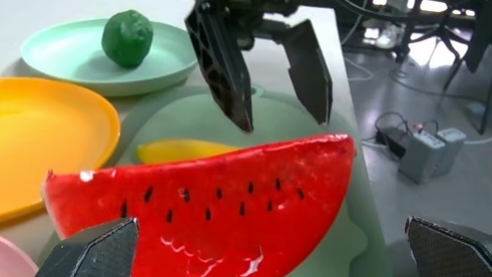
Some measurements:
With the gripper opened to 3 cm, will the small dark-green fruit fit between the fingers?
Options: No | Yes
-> No
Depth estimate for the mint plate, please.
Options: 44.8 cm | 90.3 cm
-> 44.8 cm
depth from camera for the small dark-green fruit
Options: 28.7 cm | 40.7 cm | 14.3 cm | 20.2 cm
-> 40.7 cm
